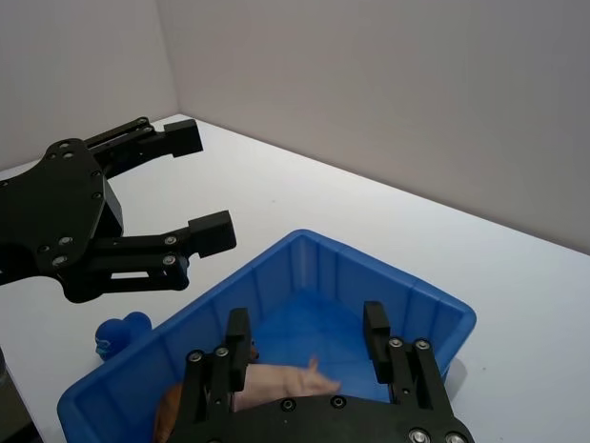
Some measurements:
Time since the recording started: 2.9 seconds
Point (121, 240) vs the spot at (121, 334), which is nearer the lens? Reply in plain English.
Answer:
Should be point (121, 240).
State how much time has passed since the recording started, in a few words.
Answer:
2.9 seconds
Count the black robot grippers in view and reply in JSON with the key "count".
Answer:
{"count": 2}
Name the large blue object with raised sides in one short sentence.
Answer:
It is a plastic bin.
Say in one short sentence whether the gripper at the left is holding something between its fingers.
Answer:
No, there is nothing between its fingers.
Report the depth value at the pig at (283, 378). Reply in plain English.
Answer:
That's 28 cm.
